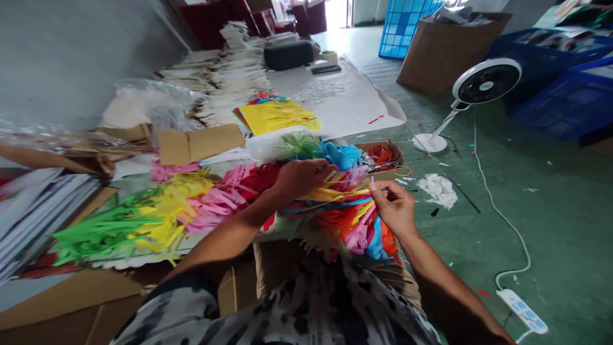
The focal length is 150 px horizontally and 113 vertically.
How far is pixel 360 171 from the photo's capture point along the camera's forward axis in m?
0.39

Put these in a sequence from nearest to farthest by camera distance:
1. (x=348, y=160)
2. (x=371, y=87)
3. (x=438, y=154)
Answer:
(x=348, y=160)
(x=371, y=87)
(x=438, y=154)

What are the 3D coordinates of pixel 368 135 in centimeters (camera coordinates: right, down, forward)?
(66.1, -52.1, 157.9)

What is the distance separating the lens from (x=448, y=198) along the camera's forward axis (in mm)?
311

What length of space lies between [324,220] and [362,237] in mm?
88

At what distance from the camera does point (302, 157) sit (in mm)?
402

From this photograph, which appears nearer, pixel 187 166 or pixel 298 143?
pixel 298 143

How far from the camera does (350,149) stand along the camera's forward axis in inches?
17.08

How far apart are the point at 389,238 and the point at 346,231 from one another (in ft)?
0.32

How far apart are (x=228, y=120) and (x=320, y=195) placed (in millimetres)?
493

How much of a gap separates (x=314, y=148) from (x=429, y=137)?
1.64 m

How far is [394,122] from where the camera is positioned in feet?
1.66

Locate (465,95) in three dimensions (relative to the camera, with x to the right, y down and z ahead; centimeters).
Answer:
(90.1, -57.8, 77.7)

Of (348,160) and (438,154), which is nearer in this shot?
(348,160)

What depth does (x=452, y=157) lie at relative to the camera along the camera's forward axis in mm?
1272

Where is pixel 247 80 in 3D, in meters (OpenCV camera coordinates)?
(-0.244, -0.513, 0.679)

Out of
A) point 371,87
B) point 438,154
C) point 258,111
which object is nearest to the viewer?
point 258,111

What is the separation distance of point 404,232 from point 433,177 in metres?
0.21

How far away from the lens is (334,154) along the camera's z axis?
1.343 ft

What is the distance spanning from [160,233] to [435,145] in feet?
6.36

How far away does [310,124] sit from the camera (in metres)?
0.53

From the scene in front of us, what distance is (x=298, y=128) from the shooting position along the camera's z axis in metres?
0.49

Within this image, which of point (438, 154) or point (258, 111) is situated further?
point (438, 154)
